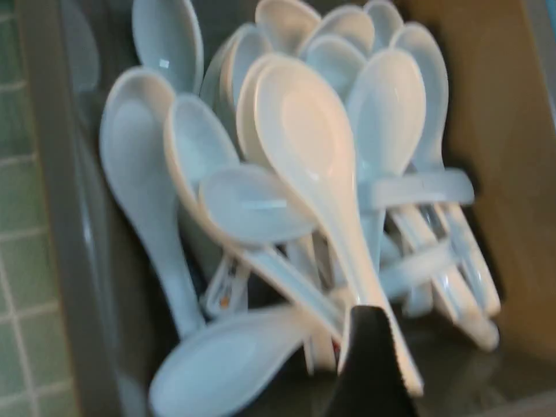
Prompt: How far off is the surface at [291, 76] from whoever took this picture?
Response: About 22.2 centimeters.

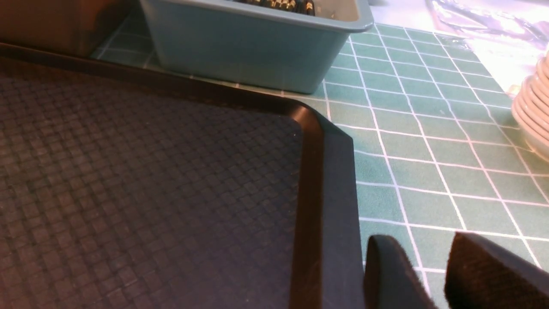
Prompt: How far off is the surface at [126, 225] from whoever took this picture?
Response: About 25.0 centimeters.

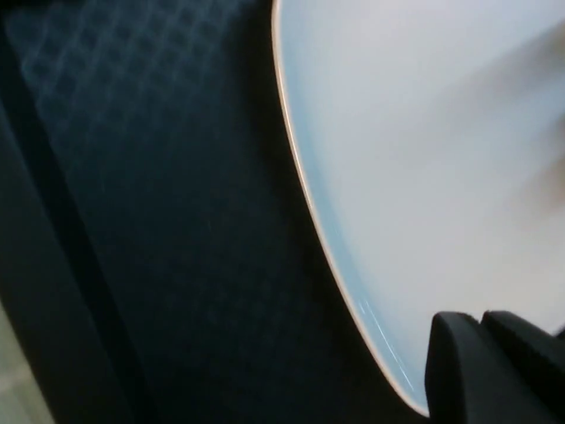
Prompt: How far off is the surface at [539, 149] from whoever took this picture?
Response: About 32.6 centimeters.

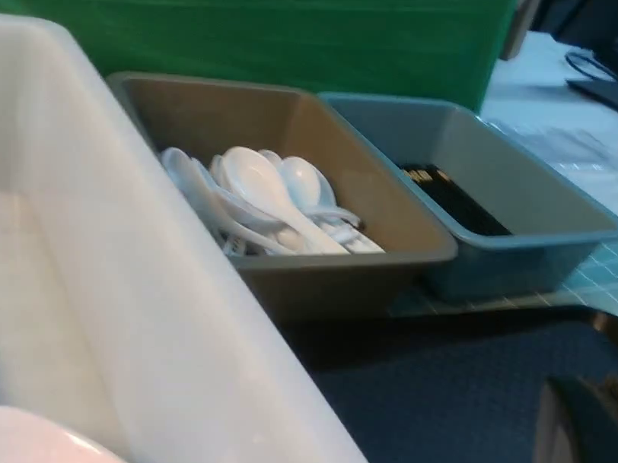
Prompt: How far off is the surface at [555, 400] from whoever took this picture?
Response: About 10.6 centimeters.

